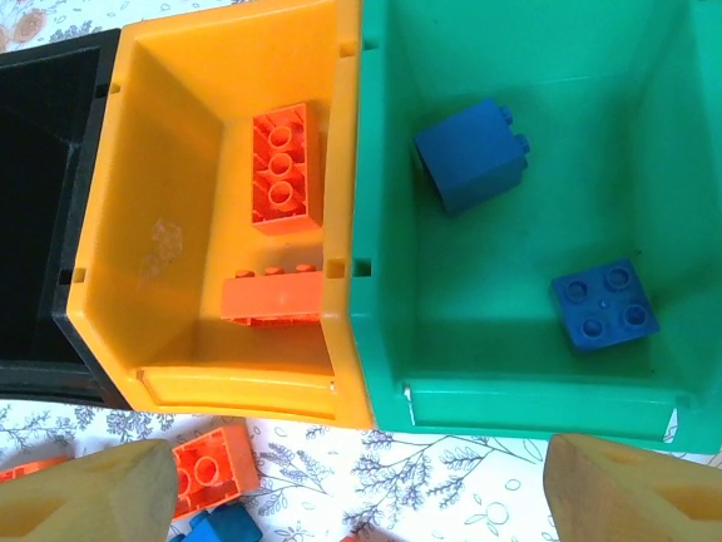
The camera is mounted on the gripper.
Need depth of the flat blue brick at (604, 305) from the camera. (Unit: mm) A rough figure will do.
194 millimeters
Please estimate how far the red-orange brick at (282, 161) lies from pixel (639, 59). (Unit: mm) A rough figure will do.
170 millimeters
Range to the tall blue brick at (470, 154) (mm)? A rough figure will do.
212 millimeters
